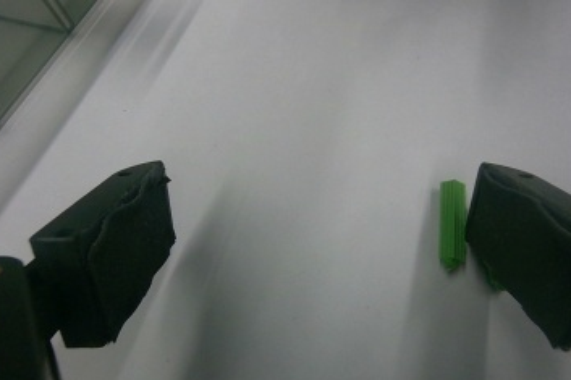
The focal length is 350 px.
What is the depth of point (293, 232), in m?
0.106
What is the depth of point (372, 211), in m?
0.108
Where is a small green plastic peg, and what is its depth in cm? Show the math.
Position in the image: (453, 223)
Endpoints: (452, 180), (452, 270)
Apparent size = 270 - 180 = 90 px
True size ≈ 2.8 cm
Distance from the camera = focal length · true size / apparent size = 350 · 2.8 / 90 = 10.9 cm
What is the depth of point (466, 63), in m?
0.131
